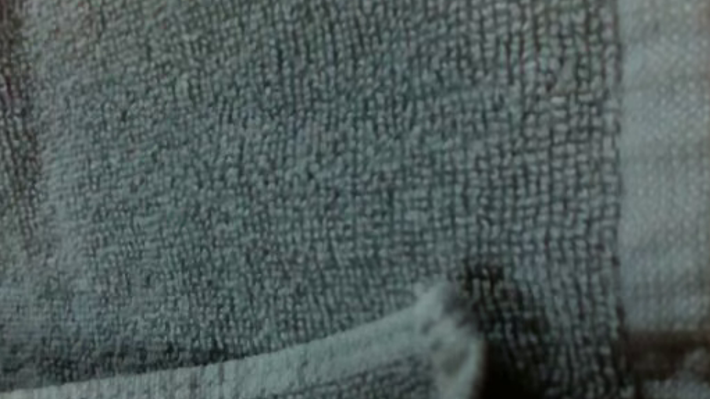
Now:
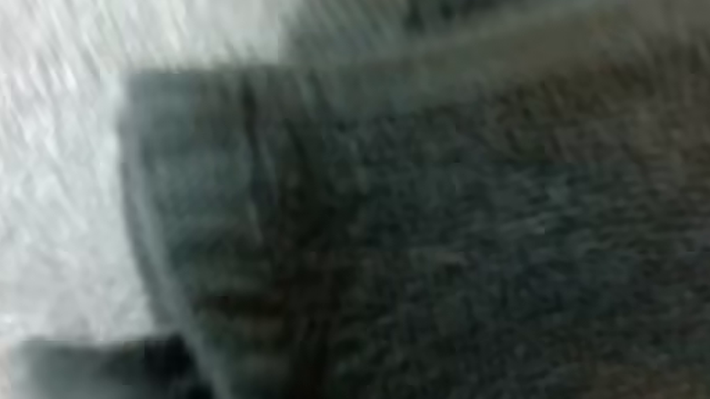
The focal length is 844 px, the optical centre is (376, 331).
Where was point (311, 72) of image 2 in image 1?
out of view
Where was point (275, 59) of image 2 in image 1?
out of view
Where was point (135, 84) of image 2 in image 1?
out of view
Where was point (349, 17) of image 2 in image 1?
out of view
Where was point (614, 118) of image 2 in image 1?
out of view
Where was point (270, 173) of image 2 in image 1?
out of view
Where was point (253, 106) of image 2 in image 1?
out of view
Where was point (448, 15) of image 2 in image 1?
out of view
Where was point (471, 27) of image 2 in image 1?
out of view
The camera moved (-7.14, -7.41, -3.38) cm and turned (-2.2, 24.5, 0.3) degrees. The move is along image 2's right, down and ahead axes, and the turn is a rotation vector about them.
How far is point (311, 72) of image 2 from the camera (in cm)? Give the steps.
Same point in image 1: out of view, so can't triangulate
Depth by eye ≈ 11.8 cm
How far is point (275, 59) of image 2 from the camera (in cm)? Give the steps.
Same point in image 1: out of view, so can't triangulate
Depth by eye ≈ 11.8 cm
